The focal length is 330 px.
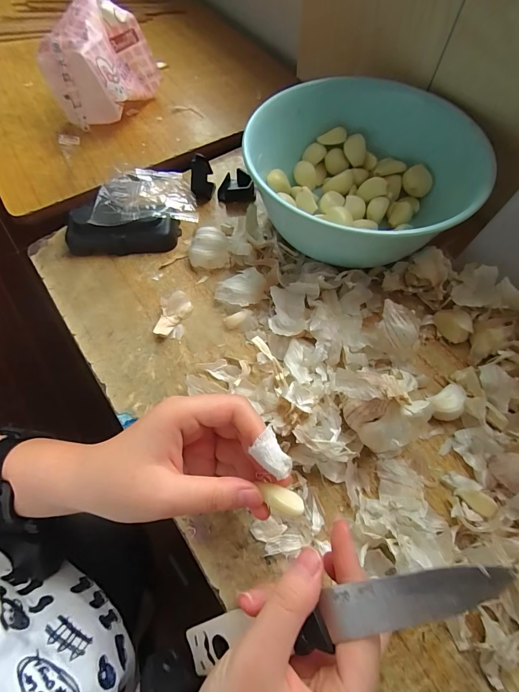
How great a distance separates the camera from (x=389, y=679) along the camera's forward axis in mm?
186

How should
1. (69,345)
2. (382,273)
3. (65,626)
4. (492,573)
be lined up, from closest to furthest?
(492,573) → (65,626) → (382,273) → (69,345)

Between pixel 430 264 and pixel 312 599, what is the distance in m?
0.247

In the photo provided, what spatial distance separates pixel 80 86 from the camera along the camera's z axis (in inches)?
12.04

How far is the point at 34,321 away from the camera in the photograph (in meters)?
1.100

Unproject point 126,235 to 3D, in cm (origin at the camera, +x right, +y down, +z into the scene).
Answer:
(-12.1, -10.1, 30.0)

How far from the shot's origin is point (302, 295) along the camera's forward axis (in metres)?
0.270

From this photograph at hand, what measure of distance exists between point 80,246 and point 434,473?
348 mm

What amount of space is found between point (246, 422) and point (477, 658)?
0.189m

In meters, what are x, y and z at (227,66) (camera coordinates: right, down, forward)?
(-0.037, -0.321, 0.379)

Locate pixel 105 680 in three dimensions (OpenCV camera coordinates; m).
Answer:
(-0.091, 0.197, 0.194)

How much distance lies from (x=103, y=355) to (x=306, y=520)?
199 millimetres

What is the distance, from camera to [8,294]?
106.7 centimetres

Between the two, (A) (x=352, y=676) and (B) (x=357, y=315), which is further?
(B) (x=357, y=315)

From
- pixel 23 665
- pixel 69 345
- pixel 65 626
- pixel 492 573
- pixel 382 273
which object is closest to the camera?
pixel 492 573

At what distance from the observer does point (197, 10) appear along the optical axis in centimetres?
41.4

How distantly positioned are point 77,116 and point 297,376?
351 millimetres

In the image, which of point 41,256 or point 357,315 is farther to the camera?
point 41,256

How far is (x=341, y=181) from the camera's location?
0.316m

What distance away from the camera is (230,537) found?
21.8cm

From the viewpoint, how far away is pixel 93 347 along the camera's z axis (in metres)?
0.272

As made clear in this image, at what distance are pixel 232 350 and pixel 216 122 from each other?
25.7cm
